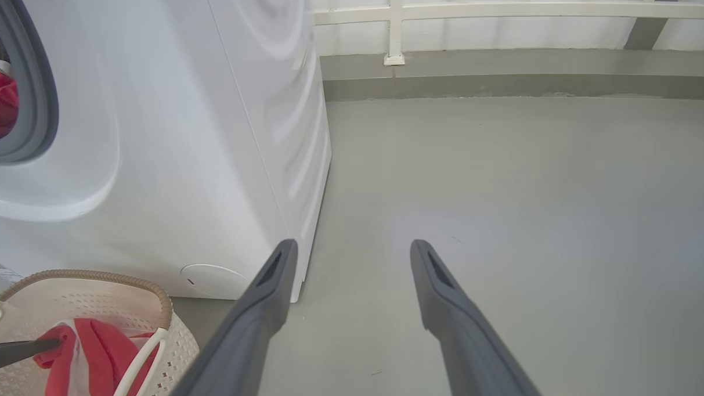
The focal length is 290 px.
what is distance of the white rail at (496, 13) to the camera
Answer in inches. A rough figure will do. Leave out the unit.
31
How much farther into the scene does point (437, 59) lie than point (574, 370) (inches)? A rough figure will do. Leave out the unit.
23
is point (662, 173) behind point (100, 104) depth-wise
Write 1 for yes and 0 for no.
1
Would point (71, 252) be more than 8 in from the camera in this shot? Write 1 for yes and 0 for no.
1
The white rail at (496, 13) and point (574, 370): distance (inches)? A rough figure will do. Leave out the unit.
34
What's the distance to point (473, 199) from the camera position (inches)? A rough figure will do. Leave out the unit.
23
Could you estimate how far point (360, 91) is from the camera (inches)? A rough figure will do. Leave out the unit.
34
